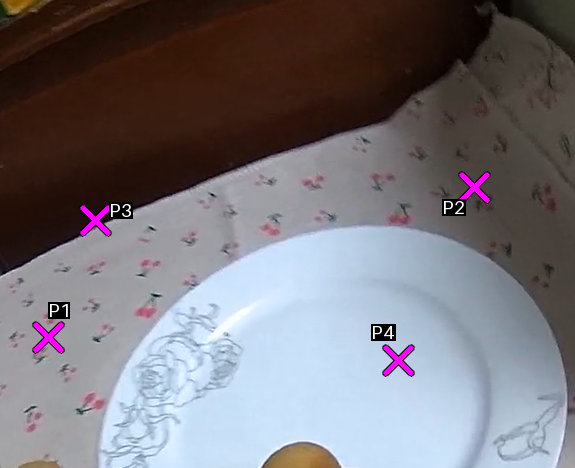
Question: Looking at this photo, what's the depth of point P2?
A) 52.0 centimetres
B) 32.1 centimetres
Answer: B)

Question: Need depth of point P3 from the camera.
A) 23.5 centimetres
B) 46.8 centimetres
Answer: B)

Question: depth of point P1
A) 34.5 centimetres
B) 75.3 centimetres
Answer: A)

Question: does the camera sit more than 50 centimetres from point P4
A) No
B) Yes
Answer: A)

